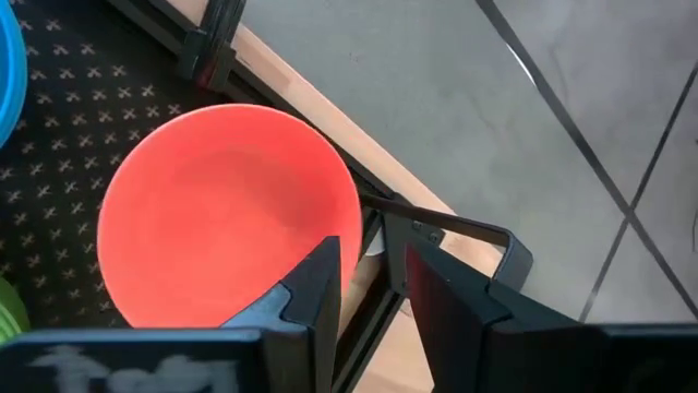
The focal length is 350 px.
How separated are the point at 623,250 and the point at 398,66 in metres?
1.973

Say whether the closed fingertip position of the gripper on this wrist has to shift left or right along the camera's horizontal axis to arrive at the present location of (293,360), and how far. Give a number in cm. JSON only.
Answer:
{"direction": "left", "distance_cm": 1.8}

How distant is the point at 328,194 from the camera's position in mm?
199

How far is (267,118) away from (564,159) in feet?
6.541

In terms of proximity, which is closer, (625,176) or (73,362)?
(73,362)

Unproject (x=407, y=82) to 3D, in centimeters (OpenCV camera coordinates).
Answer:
(21.5, -41.4, 129.1)

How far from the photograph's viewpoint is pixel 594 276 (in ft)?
6.783

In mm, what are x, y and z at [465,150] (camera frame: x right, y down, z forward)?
(483, -189, 1464)

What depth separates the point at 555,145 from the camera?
5.748 feet

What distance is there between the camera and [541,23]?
1607mm

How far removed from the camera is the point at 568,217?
1.874 m

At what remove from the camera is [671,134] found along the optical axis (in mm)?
2325

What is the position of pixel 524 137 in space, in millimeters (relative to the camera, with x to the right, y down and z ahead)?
(815, -273, 1634)

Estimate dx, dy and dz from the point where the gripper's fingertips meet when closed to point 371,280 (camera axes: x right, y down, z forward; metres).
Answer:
(0.007, 0.047, 0.169)

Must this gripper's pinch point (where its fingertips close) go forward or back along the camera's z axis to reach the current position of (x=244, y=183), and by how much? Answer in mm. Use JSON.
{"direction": "forward", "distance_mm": 77}

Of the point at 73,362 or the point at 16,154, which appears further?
the point at 16,154

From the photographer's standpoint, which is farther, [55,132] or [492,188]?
[492,188]

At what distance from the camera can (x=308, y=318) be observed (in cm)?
6.0

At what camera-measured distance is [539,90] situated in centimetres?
165.1

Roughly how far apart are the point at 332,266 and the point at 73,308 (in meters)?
0.184

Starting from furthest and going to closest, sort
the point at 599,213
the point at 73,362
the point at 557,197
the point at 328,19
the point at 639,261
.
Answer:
the point at 639,261
the point at 599,213
the point at 557,197
the point at 328,19
the point at 73,362

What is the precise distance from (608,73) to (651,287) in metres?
1.578

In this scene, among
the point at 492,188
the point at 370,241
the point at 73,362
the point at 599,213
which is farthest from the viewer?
the point at 599,213

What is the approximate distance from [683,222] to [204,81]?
3.482m

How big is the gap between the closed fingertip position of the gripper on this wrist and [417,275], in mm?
17

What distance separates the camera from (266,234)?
194 millimetres

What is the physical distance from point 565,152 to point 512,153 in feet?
1.362
